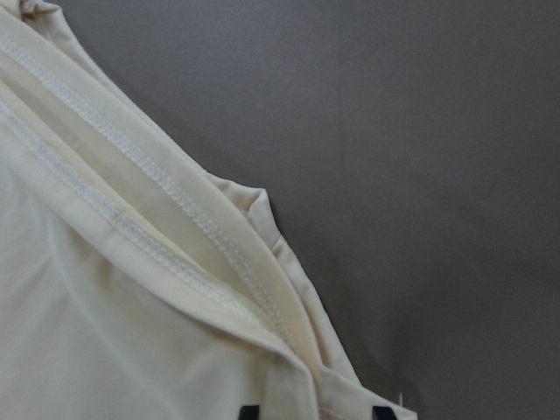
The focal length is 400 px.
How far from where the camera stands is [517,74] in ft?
0.529

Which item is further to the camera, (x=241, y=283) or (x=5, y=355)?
(x=5, y=355)

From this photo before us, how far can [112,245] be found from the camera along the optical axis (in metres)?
0.173

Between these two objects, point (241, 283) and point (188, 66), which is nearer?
point (241, 283)

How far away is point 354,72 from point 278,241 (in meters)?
0.080

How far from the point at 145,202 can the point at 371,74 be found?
11.3 centimetres

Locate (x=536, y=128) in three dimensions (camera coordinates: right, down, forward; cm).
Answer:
(10.0, -3.2, 15.8)

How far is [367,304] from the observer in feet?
0.544

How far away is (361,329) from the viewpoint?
0.543 ft

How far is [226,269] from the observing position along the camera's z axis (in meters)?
0.169

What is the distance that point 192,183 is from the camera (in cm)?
18.0

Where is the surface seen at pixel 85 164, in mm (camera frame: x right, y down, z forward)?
(-91, -20, 188)

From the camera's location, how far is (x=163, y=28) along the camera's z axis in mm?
196

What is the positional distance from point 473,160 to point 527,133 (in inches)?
0.88

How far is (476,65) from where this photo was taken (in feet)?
0.541

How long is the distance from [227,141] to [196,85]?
0.032m

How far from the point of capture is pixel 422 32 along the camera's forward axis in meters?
0.170

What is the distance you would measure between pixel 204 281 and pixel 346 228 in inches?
2.47

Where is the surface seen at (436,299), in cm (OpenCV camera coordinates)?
(6.2, 3.6, 16.1)

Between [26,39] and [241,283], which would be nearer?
[241,283]

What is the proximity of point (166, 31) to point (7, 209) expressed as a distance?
0.382ft
